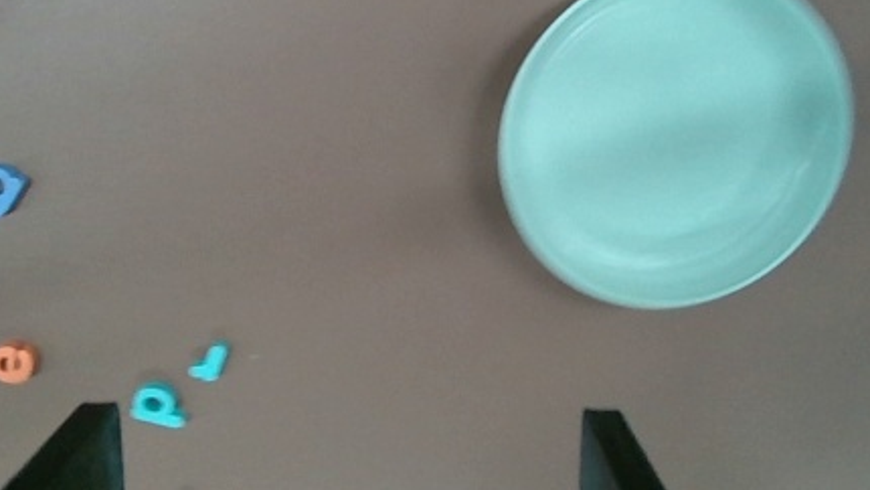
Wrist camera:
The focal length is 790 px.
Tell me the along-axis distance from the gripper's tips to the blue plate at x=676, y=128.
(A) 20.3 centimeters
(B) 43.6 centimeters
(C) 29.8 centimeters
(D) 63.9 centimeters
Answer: (C) 29.8 centimeters
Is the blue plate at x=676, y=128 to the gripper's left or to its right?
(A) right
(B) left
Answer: (A) right
